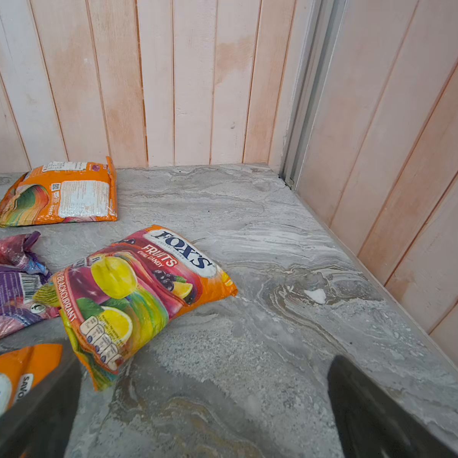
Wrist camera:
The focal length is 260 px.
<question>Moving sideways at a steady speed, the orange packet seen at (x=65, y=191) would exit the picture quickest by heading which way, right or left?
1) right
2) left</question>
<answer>2) left</answer>
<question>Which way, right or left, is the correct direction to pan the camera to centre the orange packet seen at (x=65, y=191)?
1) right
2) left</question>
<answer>2) left</answer>
